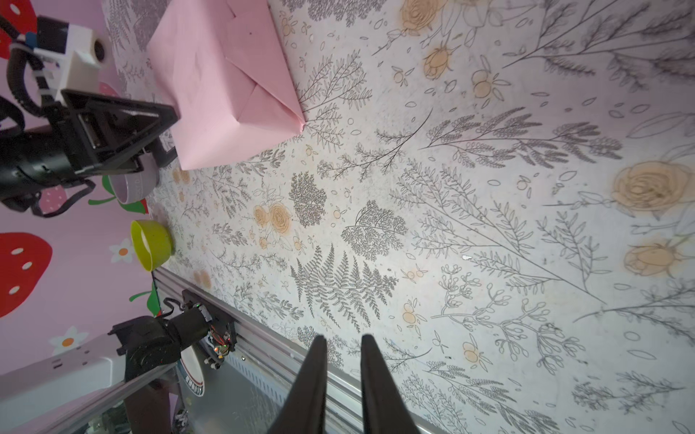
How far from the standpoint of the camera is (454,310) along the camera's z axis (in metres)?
0.214

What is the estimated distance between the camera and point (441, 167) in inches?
7.71

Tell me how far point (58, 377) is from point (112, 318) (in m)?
0.395

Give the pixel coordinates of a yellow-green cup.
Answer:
(150, 244)

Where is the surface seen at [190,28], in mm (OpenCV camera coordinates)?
(-143, -159, 227)

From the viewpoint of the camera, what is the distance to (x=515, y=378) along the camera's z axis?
19.6 centimetres

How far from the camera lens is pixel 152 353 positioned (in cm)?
40.9

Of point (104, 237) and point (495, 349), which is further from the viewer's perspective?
point (104, 237)

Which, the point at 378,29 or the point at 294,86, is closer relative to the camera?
the point at 378,29

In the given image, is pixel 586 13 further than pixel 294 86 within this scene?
No

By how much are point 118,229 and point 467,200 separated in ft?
2.652

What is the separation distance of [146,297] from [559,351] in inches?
35.32

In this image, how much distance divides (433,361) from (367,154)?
0.198m

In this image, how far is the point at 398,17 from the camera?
0.191m

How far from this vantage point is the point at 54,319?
555mm

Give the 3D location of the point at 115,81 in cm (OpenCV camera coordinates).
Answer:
(-55.0, -29.1, 58.6)

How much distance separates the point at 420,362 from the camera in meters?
0.245

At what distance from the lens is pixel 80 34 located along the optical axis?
0.245 meters
